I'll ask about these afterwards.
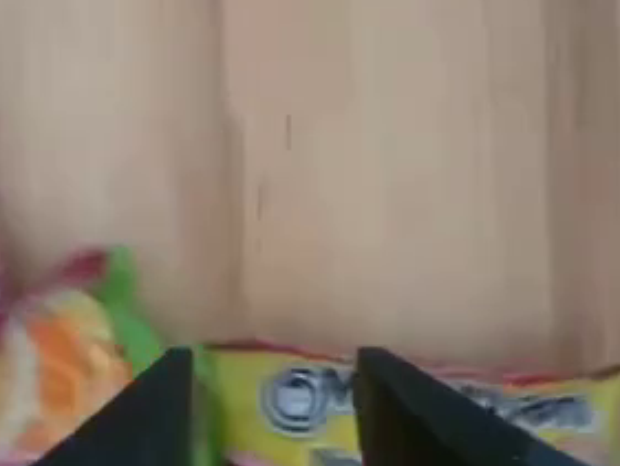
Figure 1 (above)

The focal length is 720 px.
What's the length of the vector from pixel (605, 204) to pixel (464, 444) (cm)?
Around 21.2 centimeters, point to point.
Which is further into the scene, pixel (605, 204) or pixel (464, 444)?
I'd go with pixel (605, 204).
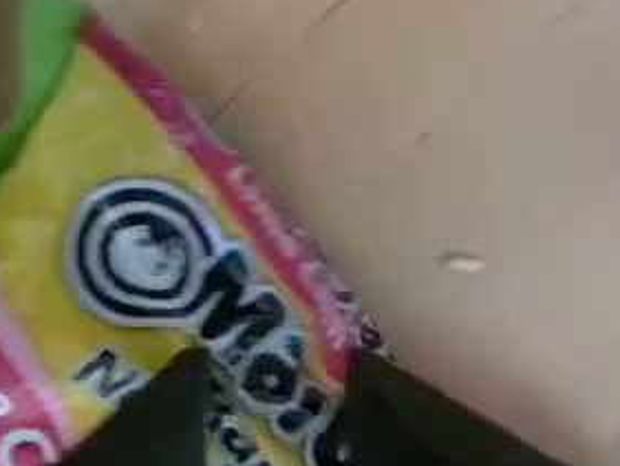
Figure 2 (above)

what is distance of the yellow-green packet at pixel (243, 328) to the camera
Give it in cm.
Around 10.6 centimeters.
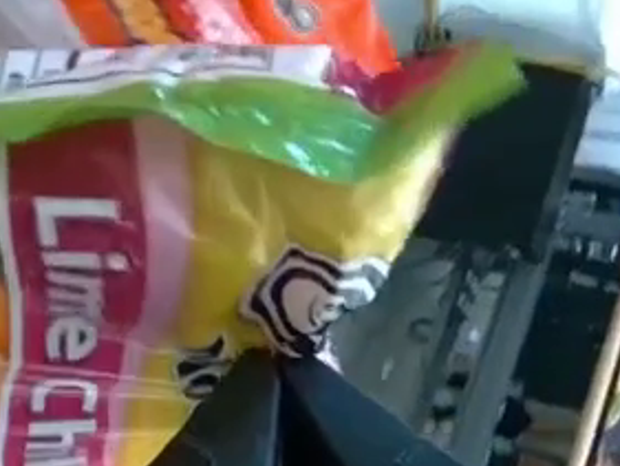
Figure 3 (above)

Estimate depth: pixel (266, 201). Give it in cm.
Looks like 10.4 centimeters.
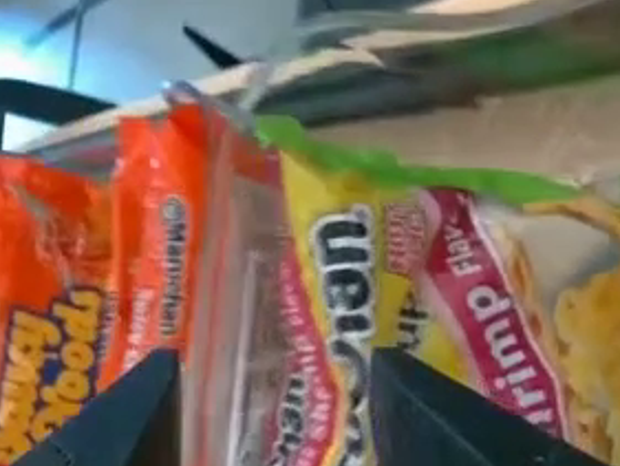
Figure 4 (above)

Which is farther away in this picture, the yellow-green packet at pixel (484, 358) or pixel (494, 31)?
The farther one is pixel (494, 31).
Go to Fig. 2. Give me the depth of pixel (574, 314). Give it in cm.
It's 13.4 centimeters away.
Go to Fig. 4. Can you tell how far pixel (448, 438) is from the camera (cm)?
It's about 8.0 centimeters away.
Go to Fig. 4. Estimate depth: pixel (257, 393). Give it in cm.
I'd say 16.4 centimeters.
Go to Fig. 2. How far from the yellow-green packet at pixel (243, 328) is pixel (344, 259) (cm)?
Roughly 3.0 centimeters.
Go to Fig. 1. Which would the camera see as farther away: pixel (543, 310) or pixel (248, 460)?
The more distant is pixel (543, 310).
